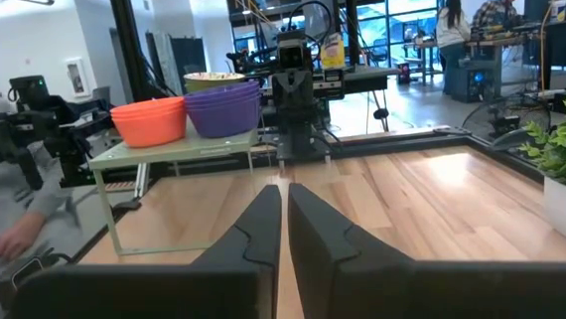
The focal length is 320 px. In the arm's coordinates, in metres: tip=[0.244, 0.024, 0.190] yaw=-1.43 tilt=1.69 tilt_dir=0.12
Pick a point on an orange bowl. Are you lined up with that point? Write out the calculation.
Orange bowl: pixel (151, 130)
Spot straight below the gripper: below the picture
Gap right in the picture ~ -0.170 m
Gap up in the picture ~ 0.376 m
Picture right, in the arm's axes = (cos(yaw), sin(yaw)) = (cos(-1.43), sin(-1.43)) = (0.140, -0.990)
Picture up, in the arm's axes = (-sin(yaw), cos(yaw)) = (0.990, 0.140)
Move = gap right * picture right + gap up * picture up = -0.170 * (0.140, -0.990) + 0.376 * (0.990, 0.140) = (0.348, 0.221) m
New position = tip + move = (0.244, 0.024) + (0.348, 0.221) = (0.592, 0.245) m
Length of the move = sqrt(0.348**2 + 0.221**2) = 0.412 m
Lined up (within 0.02 m)? 0.412 >= 0.02, so no
